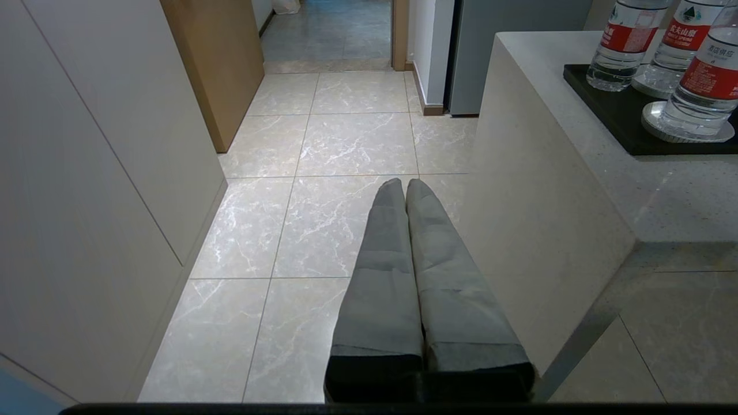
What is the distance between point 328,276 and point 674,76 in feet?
3.665

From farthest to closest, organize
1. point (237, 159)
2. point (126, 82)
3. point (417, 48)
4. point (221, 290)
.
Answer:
1. point (417, 48)
2. point (237, 159)
3. point (221, 290)
4. point (126, 82)

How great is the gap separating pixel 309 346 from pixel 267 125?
139.3 cm

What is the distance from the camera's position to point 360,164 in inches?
73.53

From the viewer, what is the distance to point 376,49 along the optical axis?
2.898 m

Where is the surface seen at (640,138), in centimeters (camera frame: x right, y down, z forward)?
(35.2, -9.7, 48.1)

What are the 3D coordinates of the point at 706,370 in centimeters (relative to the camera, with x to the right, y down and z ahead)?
(101.9, 47.8, 112.1)

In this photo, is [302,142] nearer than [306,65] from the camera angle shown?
Yes

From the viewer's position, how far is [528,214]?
63.9cm

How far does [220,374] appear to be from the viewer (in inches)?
44.05

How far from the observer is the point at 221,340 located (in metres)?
1.195

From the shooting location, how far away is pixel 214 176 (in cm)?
161.8

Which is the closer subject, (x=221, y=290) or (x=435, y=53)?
(x=221, y=290)

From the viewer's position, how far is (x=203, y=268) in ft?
4.602

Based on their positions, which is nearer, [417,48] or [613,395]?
[613,395]

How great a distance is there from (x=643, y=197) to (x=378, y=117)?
187.2 centimetres

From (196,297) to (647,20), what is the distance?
4.560 ft

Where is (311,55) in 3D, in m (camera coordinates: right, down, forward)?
(-0.444, -1.217, 2.871)

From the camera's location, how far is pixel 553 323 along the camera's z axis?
556 millimetres

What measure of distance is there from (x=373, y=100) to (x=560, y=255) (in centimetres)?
197.3

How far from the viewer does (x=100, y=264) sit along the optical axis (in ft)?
3.010

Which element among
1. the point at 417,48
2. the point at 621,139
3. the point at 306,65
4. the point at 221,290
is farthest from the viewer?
the point at 306,65

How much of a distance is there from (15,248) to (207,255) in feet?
2.462
